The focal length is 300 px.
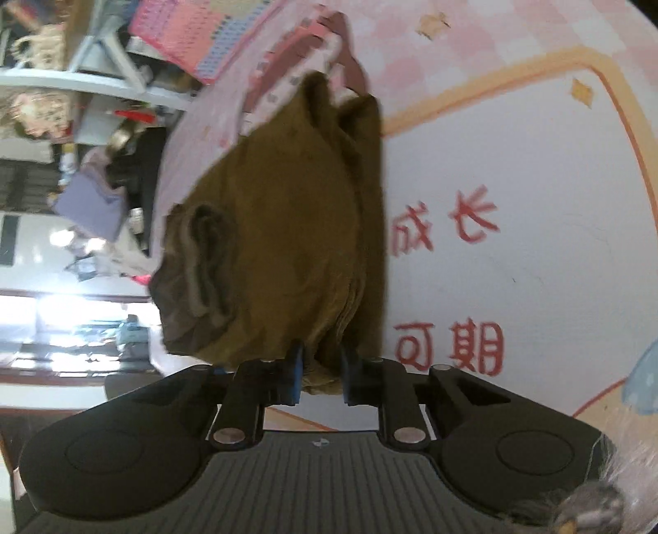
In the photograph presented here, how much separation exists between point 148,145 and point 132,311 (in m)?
3.054

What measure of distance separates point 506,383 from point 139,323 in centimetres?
402.8

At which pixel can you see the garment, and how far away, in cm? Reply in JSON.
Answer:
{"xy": [279, 230], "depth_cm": 23.1}

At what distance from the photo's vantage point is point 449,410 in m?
0.068

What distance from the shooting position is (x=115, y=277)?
2413mm

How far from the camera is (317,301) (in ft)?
0.647

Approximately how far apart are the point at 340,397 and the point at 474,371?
0.098m

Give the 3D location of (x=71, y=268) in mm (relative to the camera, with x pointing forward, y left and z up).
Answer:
(2148, 2263, 47)

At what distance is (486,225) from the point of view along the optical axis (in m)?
0.132

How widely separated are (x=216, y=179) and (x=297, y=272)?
0.169 meters

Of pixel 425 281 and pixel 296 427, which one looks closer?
pixel 425 281

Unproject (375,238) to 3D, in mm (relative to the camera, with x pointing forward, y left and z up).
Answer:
(178, -34, 21)

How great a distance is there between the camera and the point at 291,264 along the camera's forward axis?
0.221 meters

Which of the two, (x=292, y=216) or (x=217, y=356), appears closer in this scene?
(x=292, y=216)

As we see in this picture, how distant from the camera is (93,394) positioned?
2.197 m

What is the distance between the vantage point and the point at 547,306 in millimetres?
107

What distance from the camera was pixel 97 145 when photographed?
0.772 m
